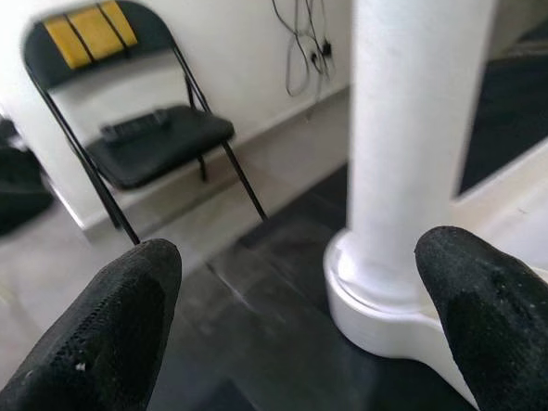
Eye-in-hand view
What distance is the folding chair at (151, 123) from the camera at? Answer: About 109.3 centimeters.
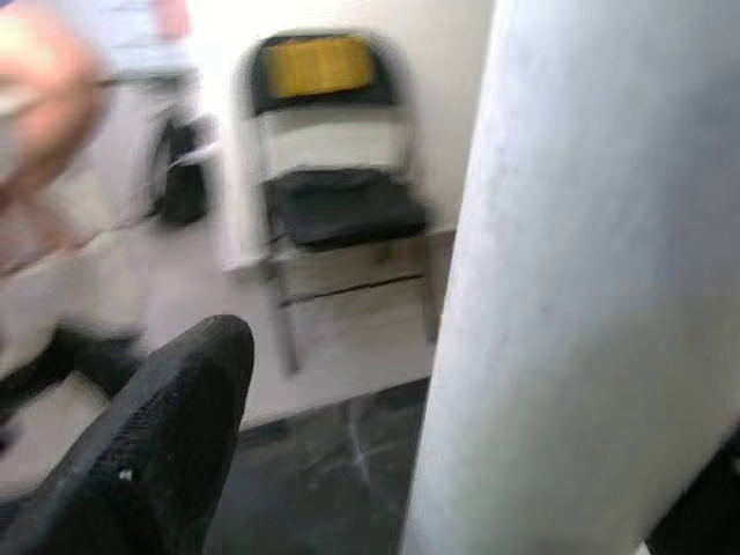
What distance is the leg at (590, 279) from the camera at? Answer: About 4.5 centimeters.
